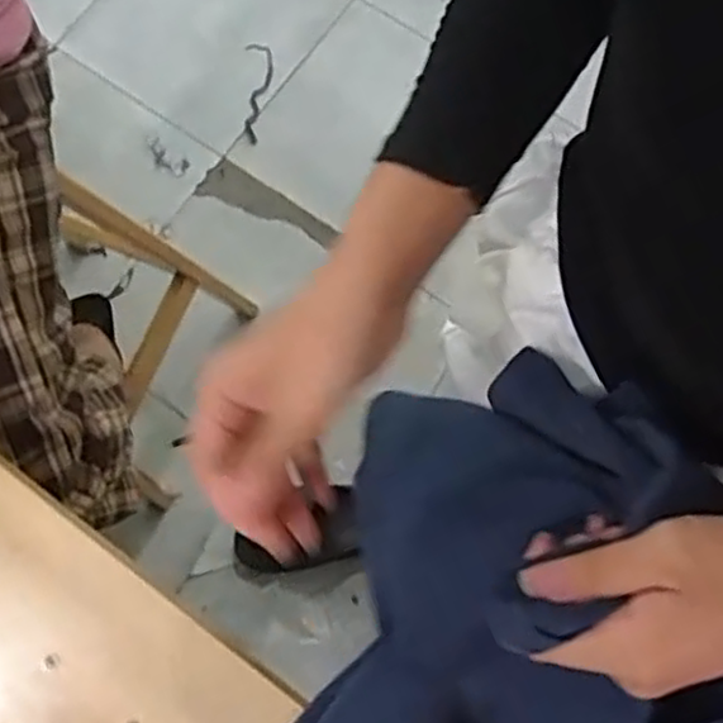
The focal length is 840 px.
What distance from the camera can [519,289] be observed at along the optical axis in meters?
0.524

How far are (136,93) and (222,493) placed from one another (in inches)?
51.47

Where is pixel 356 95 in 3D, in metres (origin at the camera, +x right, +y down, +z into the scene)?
(-0.008, -0.488, 1.529)

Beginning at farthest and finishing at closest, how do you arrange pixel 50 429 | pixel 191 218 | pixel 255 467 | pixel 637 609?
pixel 191 218, pixel 50 429, pixel 255 467, pixel 637 609

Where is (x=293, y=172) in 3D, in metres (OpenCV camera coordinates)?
(-0.122, -0.343, 1.521)

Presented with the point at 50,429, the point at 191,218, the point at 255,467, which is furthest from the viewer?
the point at 191,218

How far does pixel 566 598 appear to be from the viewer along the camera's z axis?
14.88 inches

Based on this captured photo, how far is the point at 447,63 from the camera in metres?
0.464

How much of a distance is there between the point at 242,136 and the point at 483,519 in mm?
1198

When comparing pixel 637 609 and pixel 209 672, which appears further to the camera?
pixel 209 672

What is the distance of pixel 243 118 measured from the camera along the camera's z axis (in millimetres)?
1544

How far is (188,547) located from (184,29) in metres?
0.953

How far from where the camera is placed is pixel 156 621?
0.554m

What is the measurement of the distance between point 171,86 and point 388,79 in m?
0.404

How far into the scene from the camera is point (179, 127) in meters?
1.551

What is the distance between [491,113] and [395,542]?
9.99 inches

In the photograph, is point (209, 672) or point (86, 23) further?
point (86, 23)

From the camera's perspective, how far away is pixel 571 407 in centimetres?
48.7

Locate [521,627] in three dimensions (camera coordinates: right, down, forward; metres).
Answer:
(0.070, 0.115, 0.369)

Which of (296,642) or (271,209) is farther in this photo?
(271,209)

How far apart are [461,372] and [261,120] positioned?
1065 millimetres

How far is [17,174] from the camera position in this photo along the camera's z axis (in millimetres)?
651

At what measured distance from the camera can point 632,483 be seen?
45.4 cm
